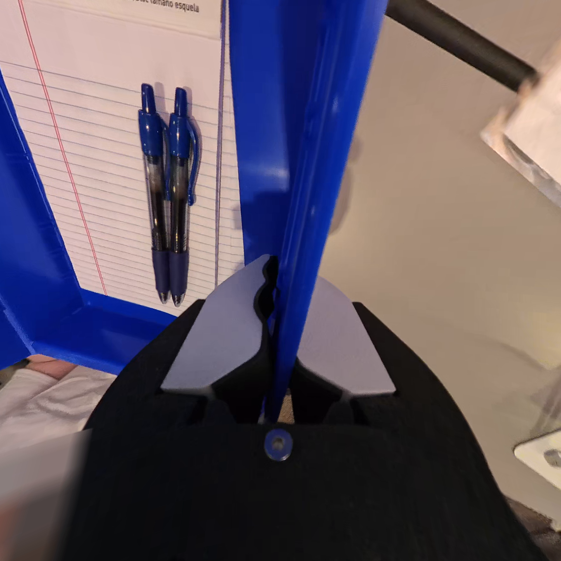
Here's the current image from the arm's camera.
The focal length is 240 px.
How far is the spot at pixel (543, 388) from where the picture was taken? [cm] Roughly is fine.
about 44 centimetres

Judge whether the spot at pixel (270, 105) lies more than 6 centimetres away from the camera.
yes

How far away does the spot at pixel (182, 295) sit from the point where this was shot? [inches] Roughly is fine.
about 7 inches

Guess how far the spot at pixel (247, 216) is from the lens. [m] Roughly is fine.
about 0.15 metres

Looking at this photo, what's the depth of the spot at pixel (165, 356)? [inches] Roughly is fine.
about 3 inches

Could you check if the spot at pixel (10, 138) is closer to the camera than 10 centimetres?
no

